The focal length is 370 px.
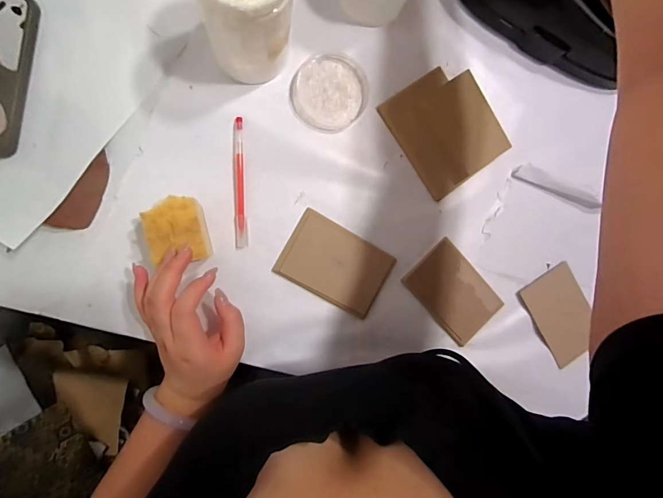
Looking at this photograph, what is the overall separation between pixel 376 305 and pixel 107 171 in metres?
0.337

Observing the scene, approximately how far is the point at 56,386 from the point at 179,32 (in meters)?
0.643

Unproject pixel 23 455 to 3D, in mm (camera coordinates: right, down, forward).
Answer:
(-514, 345, 611)

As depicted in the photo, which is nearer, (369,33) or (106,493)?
(106,493)

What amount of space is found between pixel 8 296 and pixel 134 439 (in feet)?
0.649

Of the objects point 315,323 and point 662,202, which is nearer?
point 662,202

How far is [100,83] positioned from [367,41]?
0.979 feet

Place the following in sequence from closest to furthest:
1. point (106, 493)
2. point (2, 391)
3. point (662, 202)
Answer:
point (662, 202) → point (106, 493) → point (2, 391)

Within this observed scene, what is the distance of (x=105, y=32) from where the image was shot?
0.383m

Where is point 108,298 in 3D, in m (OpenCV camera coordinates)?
(-0.243, 0.054, 0.399)

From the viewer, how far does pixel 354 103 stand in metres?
0.435

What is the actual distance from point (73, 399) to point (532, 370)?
0.763m

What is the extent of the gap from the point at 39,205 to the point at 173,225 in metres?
0.139

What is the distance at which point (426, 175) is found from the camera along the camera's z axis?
0.446m

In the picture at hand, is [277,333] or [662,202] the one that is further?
[277,333]

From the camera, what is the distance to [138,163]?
394 mm

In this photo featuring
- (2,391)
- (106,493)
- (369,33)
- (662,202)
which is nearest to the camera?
(662,202)

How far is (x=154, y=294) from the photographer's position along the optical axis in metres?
0.336

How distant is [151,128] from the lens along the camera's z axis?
0.397 metres

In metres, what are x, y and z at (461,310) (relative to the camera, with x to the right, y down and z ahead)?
(0.164, 0.078, 0.461)

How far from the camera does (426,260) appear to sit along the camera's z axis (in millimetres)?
453

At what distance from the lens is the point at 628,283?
0.202 m

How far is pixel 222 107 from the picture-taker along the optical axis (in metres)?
0.402
